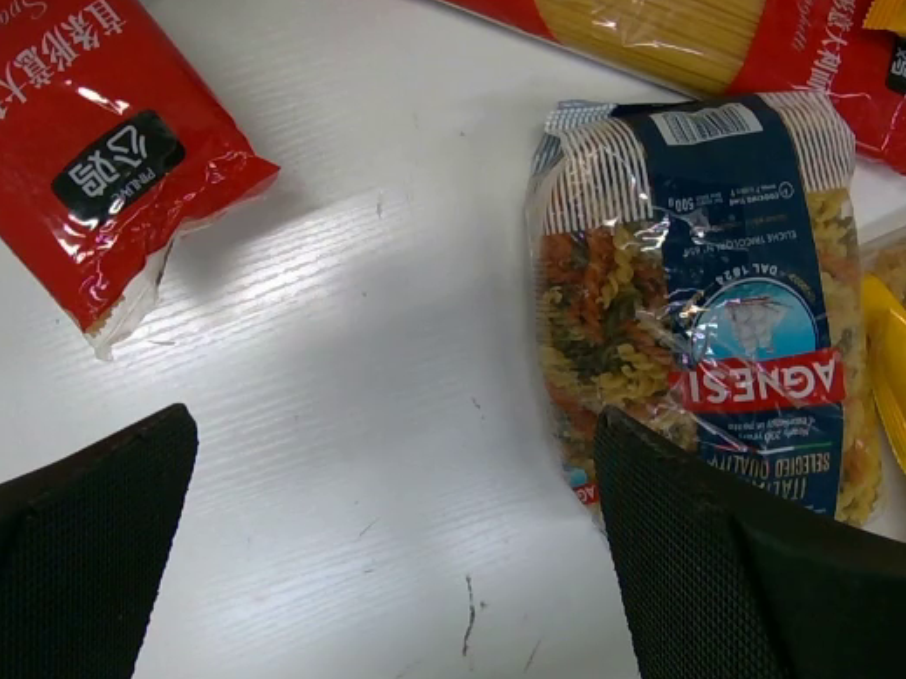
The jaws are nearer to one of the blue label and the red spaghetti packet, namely the red spaghetti packet.
